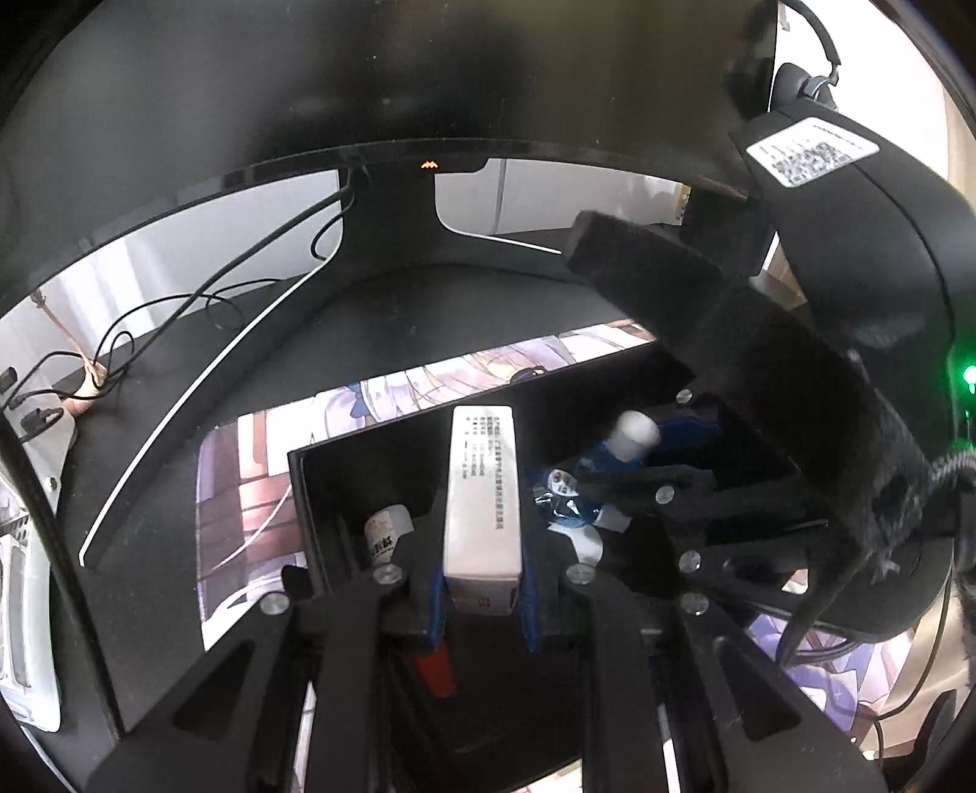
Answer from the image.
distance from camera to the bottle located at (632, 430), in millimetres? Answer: 139 millimetres
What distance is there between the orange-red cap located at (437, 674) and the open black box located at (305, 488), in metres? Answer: 0.086 metres
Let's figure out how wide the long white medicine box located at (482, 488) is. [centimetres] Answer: 1.9 centimetres
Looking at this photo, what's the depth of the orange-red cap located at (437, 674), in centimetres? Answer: 11.6 centimetres
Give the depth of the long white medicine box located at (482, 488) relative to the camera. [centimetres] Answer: 9.7 centimetres
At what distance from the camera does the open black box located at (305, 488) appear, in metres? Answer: 0.108 metres
